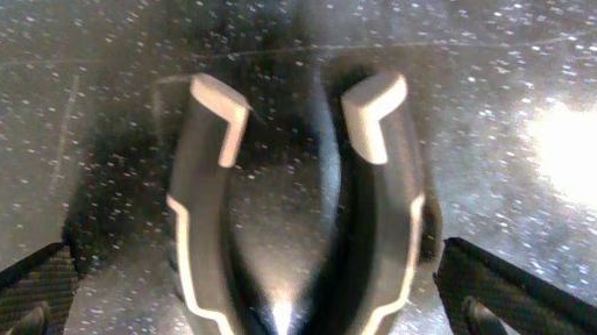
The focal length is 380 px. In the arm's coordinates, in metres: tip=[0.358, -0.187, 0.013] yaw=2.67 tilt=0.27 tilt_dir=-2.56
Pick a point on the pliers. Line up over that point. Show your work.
Pliers: pixel (369, 292)
Going straight down, the gripper lands at: (247, 263)
Gap right in the picture ≈ 0.027 m
Gap up in the picture ≈ 0.002 m
Picture right, in the arm's axes = (cos(yaw), sin(yaw)) = (cos(2.67), sin(2.67)) = (-0.891, 0.454)
Picture up, in the arm's axes = (-sin(yaw), cos(yaw)) = (-0.454, -0.891)
Move = gap right × picture right + gap up × picture up = 0.027 × (-0.891, 0.454) + 0.002 × (-0.454, -0.891) = (-0.025, 0.010) m
New position = tip + move = (0.358, -0.187) + (-0.025, 0.010) = (0.333, -0.177) m
Distance to move = √((-0.025)² + 0.010²) = 0.027 m
Lined up to begin with (within 0.02 m)? 0.027 ≥ 0.02, so no
